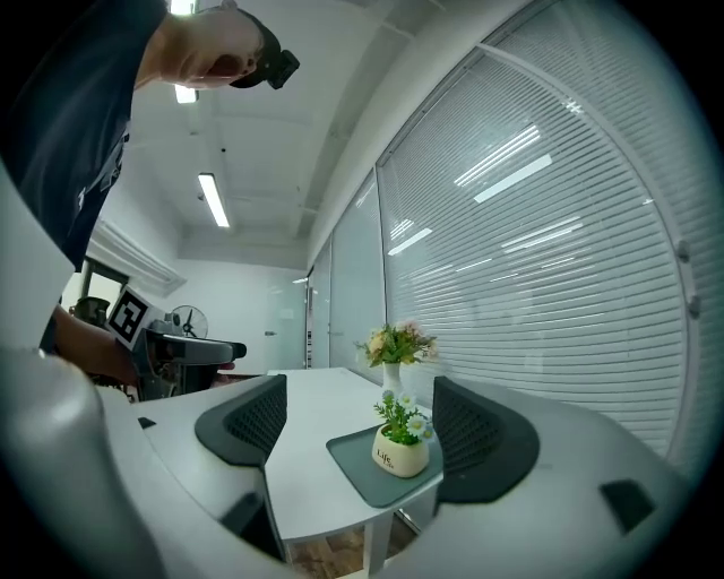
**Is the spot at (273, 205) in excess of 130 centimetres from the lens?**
yes

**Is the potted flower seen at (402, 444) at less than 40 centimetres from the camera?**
yes

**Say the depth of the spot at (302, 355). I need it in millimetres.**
2760 millimetres

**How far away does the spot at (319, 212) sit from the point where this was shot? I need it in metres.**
2.341 metres

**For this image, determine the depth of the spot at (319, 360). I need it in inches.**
81.3 inches

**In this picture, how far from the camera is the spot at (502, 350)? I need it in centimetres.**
36.1 centimetres

